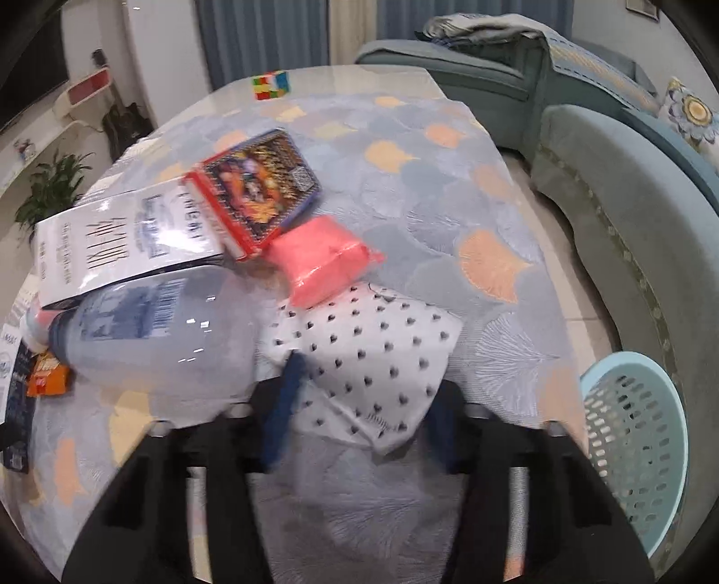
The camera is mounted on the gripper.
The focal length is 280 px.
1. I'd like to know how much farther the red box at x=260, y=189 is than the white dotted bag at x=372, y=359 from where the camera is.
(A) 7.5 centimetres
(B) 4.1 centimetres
B
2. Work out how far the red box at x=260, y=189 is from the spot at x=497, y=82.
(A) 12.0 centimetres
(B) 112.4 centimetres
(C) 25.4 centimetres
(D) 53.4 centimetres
B
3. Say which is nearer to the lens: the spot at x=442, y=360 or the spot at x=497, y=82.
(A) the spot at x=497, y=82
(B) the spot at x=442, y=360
B
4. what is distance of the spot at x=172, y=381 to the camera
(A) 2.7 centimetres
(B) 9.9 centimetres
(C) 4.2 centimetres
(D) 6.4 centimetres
B
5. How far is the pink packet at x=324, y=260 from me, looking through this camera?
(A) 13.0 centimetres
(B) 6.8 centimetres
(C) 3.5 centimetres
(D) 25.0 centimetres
A
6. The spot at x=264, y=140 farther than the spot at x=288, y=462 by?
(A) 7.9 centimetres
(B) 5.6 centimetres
B
